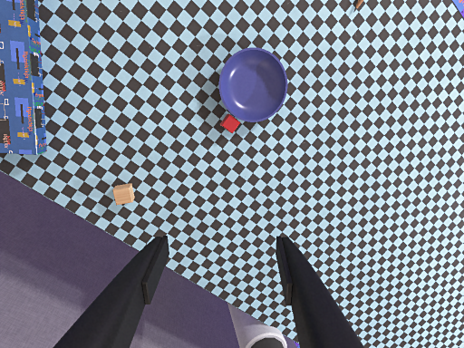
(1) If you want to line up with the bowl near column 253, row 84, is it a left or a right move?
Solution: Confirmed: right.
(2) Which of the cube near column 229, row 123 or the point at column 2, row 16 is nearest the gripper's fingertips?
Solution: The cube near column 229, row 123, it's closer.
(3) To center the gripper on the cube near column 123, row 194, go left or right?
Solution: I'd say left.
